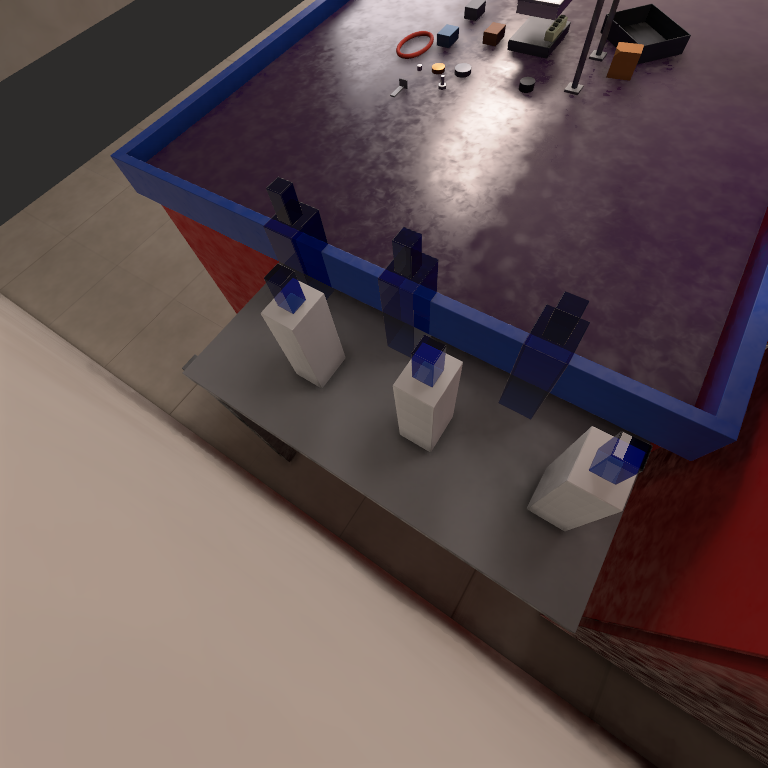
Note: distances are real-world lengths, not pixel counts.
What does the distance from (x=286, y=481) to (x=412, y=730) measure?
5.350ft

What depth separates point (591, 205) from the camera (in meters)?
1.002

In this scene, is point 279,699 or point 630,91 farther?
point 630,91

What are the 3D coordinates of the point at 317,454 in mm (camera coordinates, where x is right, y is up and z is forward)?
(-148, -157, 889)

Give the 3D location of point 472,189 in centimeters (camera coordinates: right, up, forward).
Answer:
(23.5, 51.7, 106.3)

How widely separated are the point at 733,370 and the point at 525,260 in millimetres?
458

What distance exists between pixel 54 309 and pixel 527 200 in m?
2.527

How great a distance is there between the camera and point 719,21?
1315 mm

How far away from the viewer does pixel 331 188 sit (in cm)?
111.2

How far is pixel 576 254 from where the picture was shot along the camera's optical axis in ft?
3.074

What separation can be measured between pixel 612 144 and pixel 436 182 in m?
0.495

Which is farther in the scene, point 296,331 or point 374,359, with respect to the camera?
point 374,359

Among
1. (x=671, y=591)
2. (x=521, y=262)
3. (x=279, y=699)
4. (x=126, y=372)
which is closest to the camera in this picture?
(x=279, y=699)

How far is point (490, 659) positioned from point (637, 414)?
21.79 inches

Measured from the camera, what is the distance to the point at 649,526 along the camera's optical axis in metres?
0.936

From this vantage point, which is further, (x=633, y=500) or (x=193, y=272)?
(x=193, y=272)

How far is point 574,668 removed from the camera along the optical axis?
133.1cm

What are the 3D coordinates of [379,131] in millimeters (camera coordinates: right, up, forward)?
(-14, 763, 1208)

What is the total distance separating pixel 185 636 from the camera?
4.02 inches

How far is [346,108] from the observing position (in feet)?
4.185

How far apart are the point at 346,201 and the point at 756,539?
109.4cm

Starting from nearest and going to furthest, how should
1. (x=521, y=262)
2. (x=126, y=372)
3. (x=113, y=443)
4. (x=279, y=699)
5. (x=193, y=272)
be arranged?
(x=279, y=699), (x=113, y=443), (x=521, y=262), (x=126, y=372), (x=193, y=272)

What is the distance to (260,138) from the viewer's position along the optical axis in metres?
1.244
